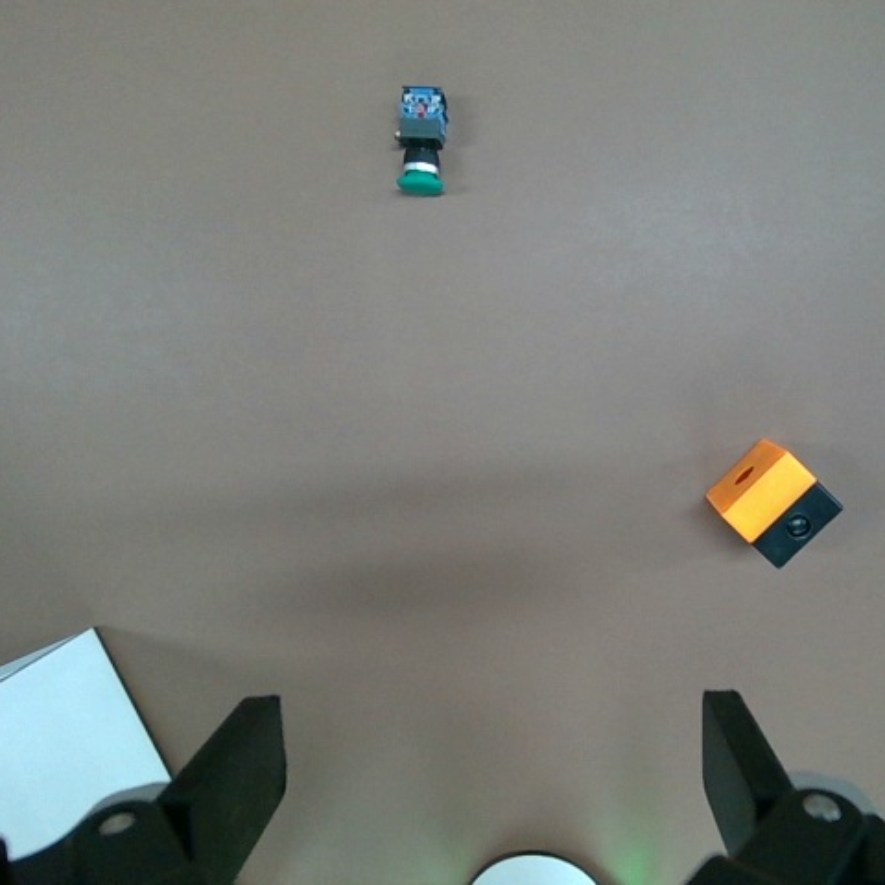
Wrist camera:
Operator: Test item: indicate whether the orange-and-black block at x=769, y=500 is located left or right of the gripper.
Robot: Hmm, right.
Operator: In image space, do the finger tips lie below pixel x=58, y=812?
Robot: No.
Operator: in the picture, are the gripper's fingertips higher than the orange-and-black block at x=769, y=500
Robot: No.
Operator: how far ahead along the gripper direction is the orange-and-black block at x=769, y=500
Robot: About 15.5 in.
